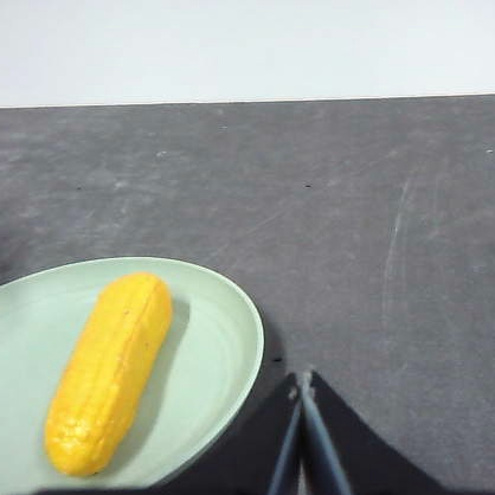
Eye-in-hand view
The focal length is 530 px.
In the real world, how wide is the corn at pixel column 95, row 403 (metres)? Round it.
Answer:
roughly 0.04 metres
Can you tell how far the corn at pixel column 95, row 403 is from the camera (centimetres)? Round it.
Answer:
About 24 centimetres.
